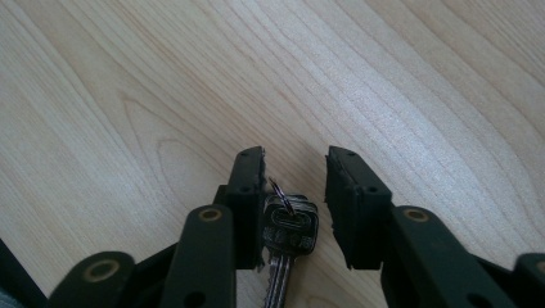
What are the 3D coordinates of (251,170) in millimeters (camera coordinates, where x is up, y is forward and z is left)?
(-5, 83, 6)

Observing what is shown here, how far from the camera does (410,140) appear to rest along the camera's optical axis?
120 millimetres

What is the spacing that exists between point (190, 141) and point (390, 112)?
0.091 meters

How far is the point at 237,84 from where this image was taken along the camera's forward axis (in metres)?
0.129

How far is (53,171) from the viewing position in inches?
5.56

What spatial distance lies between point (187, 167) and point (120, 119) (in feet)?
0.136

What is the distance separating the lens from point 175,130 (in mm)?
133

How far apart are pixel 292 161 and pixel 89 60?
0.112 m

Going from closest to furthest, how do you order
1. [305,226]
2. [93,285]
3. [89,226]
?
[93,285]
[305,226]
[89,226]

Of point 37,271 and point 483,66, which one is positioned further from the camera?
point 37,271

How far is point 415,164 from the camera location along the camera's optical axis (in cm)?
12.0

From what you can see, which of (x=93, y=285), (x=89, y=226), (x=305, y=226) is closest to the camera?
(x=93, y=285)

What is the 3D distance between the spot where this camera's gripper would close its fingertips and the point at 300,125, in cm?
2.4

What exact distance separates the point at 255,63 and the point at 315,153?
1.95 inches

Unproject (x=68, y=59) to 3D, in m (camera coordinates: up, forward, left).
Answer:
(0.047, 0.140, 0.102)

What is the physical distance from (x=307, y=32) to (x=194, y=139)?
0.233ft

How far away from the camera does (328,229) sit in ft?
0.408

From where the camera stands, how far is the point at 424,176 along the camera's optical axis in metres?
0.119

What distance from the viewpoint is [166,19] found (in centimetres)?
13.3

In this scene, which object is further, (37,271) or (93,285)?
(37,271)

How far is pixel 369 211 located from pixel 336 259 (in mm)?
61

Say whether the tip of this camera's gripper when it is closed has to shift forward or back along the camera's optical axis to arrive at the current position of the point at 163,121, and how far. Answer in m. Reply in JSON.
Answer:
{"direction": "forward", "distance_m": 0.021}

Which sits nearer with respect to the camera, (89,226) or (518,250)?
(518,250)

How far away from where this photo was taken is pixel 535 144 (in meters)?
0.114

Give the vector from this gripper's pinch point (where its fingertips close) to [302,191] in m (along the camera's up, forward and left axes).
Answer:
(-0.011, 0.013, -0.005)

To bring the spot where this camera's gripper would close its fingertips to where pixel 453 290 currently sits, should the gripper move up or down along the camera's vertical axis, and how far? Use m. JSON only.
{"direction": "down", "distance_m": 0.017}

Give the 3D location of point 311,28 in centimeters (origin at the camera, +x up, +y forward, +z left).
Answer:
(5.6, 12.5, -1.8)
